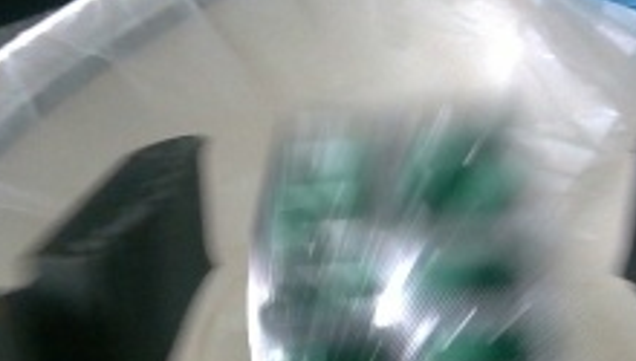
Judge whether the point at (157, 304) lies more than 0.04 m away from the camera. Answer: yes
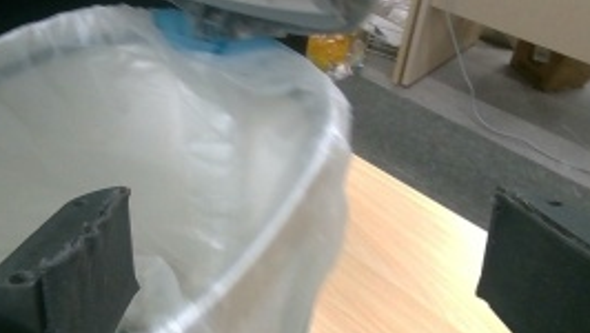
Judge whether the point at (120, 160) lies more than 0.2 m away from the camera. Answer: yes
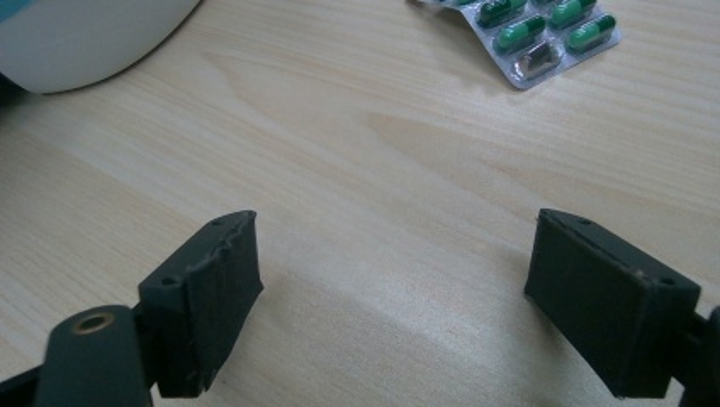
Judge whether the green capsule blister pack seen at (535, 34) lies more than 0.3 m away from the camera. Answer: no
